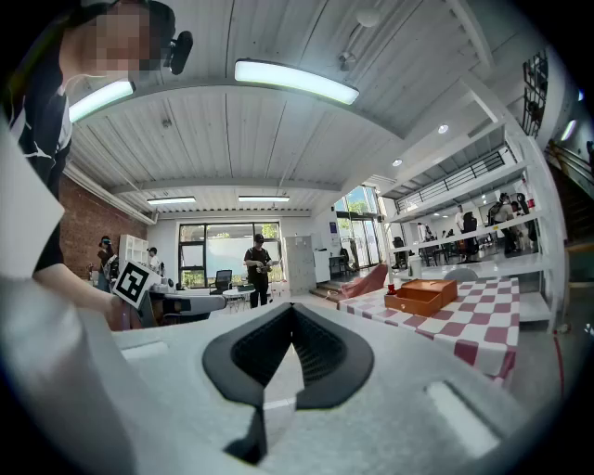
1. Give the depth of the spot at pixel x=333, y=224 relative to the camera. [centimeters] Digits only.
551.9
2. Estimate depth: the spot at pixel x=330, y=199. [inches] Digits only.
157.4
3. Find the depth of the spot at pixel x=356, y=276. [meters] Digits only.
4.741
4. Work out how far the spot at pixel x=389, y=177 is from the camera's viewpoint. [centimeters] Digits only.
691.4
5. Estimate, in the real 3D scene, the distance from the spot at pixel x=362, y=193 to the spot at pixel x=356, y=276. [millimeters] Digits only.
4324
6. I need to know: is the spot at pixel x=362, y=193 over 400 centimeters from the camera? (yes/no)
yes
